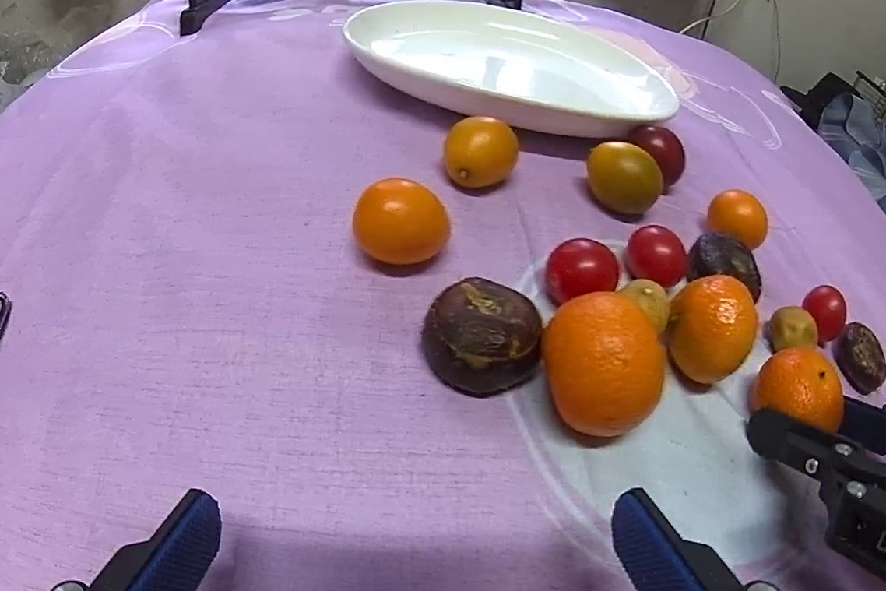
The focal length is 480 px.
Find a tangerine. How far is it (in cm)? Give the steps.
Pixel: (402, 223)
Edges: (355, 209), (448, 236)
Apparent span = sqrt((448 - 355)^2 + (236 - 209)^2) = 97 px
Real span: about 3.7 cm
Distance = focal length * real span / apparent span = 480 * 3.7 / 97 = 18.3 cm
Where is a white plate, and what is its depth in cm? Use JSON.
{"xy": [532, 72], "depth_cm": 32.7}
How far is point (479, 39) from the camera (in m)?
0.356
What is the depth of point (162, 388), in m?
0.149
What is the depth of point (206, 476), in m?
0.134
